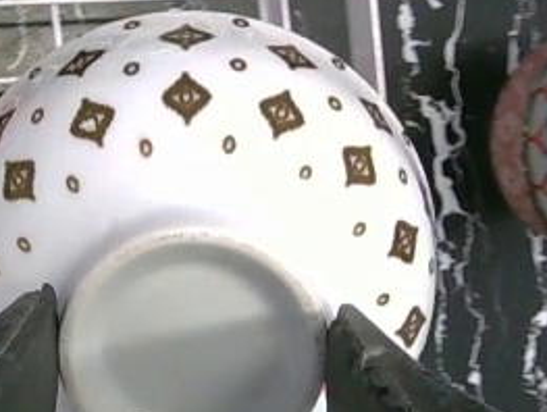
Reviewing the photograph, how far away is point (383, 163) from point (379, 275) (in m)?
0.022

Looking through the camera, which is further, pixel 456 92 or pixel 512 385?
pixel 512 385

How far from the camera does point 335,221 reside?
153 mm

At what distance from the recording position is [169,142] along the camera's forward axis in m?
0.149

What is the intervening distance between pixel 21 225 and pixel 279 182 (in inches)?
1.95

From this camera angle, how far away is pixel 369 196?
15.8cm

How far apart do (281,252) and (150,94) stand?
0.039 meters

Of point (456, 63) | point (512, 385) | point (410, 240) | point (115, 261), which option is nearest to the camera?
point (115, 261)

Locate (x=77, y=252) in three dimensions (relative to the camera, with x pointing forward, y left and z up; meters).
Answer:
(0.148, 0.036, -0.009)

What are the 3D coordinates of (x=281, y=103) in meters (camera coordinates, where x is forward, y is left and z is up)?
(0.156, -0.001, 0.020)

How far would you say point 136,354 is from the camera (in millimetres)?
144

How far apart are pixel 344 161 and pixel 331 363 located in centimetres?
3.9

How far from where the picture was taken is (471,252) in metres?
0.440

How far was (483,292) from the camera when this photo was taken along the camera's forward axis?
17.56 inches

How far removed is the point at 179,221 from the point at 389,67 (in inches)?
10.93

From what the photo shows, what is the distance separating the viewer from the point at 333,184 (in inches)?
6.06

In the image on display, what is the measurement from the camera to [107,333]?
11.9 cm

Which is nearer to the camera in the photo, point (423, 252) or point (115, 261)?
point (115, 261)

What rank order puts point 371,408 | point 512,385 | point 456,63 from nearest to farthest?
point 371,408 → point 456,63 → point 512,385

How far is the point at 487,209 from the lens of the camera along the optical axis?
44.3 cm

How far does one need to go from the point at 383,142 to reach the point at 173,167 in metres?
0.044

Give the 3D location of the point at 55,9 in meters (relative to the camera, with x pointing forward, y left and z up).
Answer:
(0.321, 0.088, 0.079)

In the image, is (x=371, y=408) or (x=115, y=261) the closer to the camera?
(x=371, y=408)
